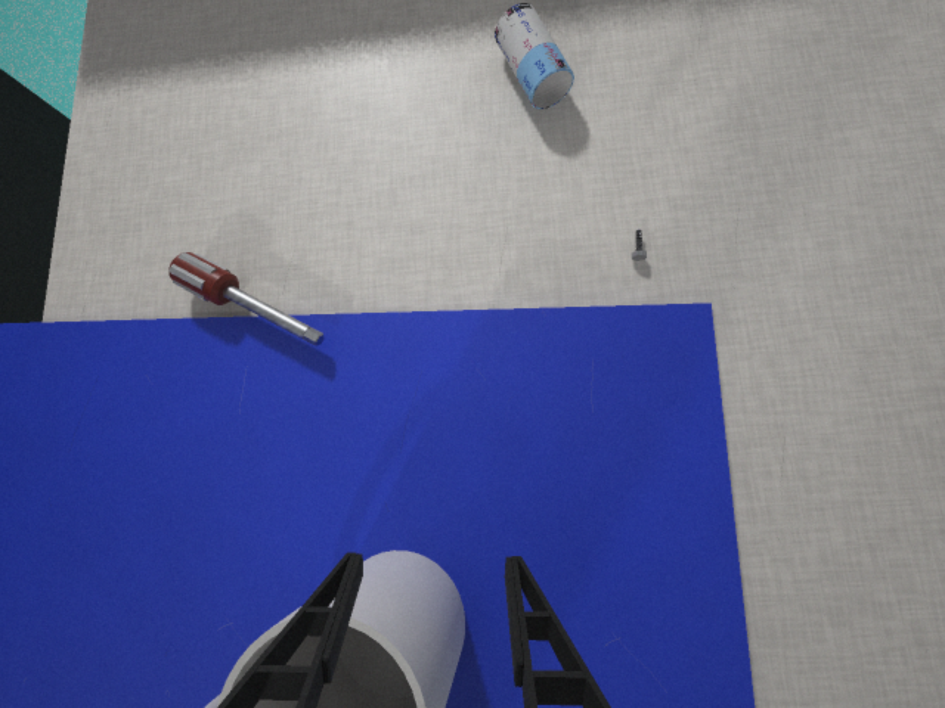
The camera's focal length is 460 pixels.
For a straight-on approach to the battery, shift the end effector 5.4 centimeters right and 20.6 centimeters up.
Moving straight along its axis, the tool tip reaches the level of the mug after 2.9 centimeters.
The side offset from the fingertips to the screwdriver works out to 15.2 centimeters left.
